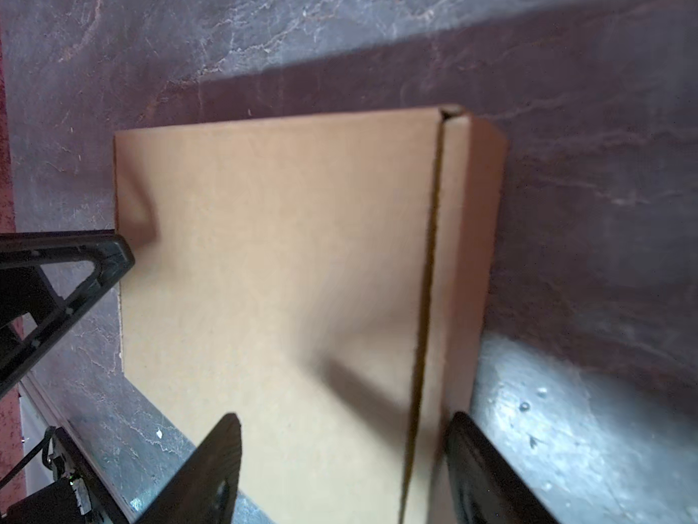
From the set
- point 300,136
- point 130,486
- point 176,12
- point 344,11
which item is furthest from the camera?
point 130,486

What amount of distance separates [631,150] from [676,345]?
53 millimetres

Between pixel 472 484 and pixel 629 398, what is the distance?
2.48 inches

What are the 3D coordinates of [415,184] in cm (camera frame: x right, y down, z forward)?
(1.7, -1.9, 8.7)

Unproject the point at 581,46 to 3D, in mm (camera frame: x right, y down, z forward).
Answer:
(69, -60, 99)

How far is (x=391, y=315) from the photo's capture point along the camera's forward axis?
3.77 inches

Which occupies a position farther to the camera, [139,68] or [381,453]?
[139,68]

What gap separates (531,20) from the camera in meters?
0.104

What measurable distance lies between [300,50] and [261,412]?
0.491ft

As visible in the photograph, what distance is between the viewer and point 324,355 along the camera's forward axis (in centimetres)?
11.2

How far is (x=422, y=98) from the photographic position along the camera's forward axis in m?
0.127

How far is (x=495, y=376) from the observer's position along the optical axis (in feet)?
0.421

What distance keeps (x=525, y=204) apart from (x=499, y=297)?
3.2 cm

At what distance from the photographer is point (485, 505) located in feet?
0.245

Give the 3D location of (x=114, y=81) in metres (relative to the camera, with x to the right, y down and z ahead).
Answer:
(-0.189, -0.136, 0.259)

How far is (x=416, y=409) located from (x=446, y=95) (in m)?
0.100

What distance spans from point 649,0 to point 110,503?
0.532 m

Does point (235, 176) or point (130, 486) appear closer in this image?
point (235, 176)

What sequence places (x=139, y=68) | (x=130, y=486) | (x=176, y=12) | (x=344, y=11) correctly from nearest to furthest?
(x=344, y=11)
(x=176, y=12)
(x=139, y=68)
(x=130, y=486)

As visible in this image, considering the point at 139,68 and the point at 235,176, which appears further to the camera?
the point at 139,68

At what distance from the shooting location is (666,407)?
0.103m

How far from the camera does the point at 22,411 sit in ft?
1.842

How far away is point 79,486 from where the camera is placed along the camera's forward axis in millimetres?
392
